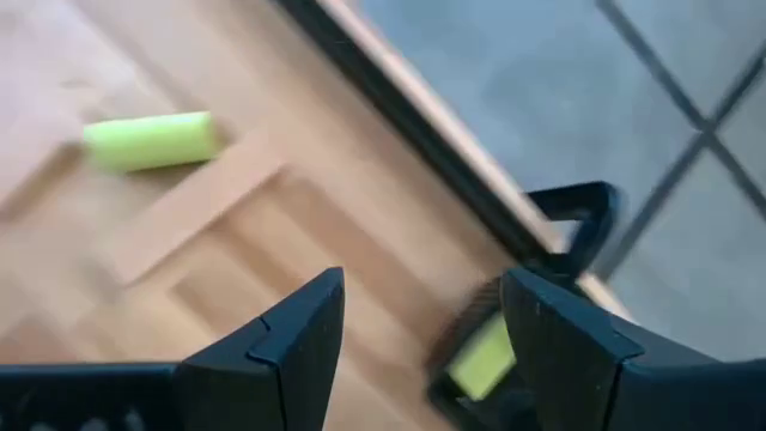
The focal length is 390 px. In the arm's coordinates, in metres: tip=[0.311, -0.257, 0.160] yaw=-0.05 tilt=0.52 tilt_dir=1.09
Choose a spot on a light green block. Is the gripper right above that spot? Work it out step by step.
Light green block: at (147, 143)
Where the gripper would land: (348, 267)
Offset right in the picture ≈ -0.122 m
Offset up in the picture ≈ 0.071 m
Picture right, in the arm's axes = (cos(yaw), sin(yaw)) = (cos(-0.05), sin(-0.05)) = (0.999, -0.050)
Picture up, in the arm's axes = (-sin(yaw), cos(yaw)) = (0.050, 0.999)
Move = offset right · picture right + offset up · picture up = -0.122 · (0.999, -0.050) + 0.071 · (0.050, 0.999) = (-0.118, 0.077) m
New position = tip + move = (0.311, -0.257) + (-0.118, 0.077) = (0.193, -0.180) m
Length of the move = √((-0.118)² + 0.077²) = 0.141 m
Lined up (within 0.02 m)? 0.141 ≥ 0.02, so no
